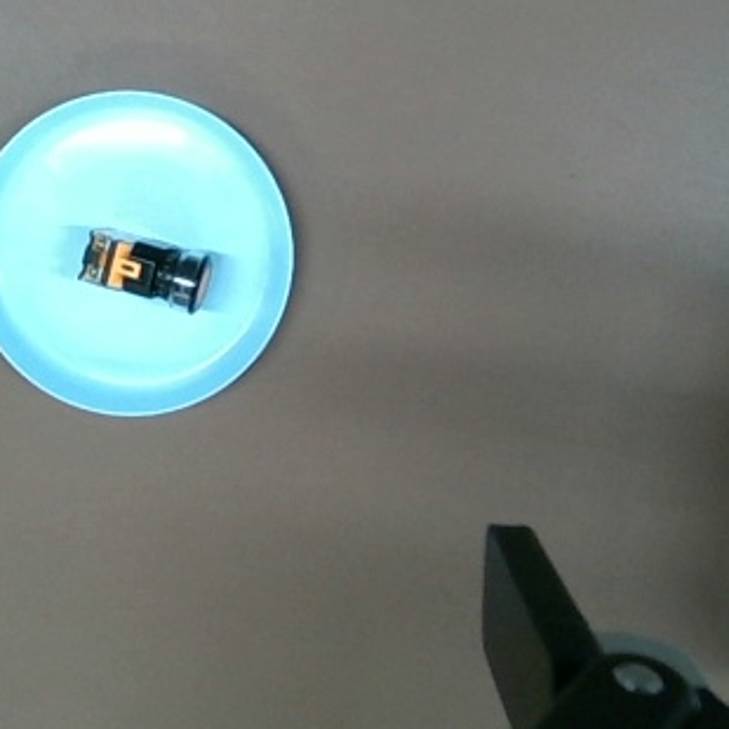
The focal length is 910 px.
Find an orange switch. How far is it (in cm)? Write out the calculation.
Position in the image: (146, 271)
Edge pixels: (84, 252), (204, 284)
Apparent size = √((204 − 84)² + (284 − 252)²) = 124 px
True size ≈ 6.9 cm
Depth = focal length × true size ÷ apparent size = 910 × 6.9 ÷ 124 = 50.6 cm
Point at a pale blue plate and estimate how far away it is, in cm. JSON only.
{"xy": [36, 320], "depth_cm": 53.7}
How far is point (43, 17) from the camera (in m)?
0.525
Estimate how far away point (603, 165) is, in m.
0.529
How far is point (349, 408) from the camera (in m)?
0.544
